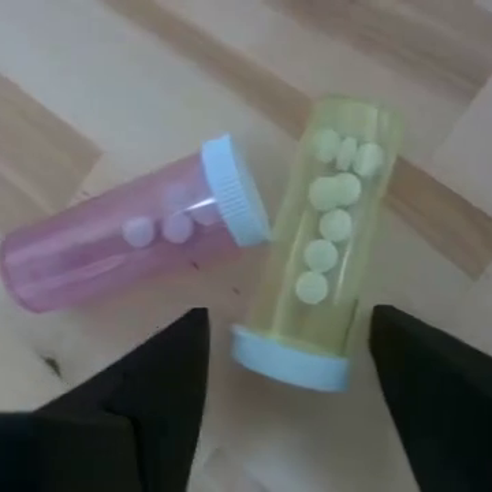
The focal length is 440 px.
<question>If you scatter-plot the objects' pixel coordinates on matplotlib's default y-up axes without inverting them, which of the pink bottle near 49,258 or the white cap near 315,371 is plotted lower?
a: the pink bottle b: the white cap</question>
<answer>a</answer>
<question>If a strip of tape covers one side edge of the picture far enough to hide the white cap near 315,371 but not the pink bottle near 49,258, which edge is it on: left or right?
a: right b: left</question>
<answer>a</answer>
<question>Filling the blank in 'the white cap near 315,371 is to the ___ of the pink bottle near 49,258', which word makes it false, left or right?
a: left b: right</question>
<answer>a</answer>
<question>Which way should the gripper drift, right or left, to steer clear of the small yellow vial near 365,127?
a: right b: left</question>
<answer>b</answer>
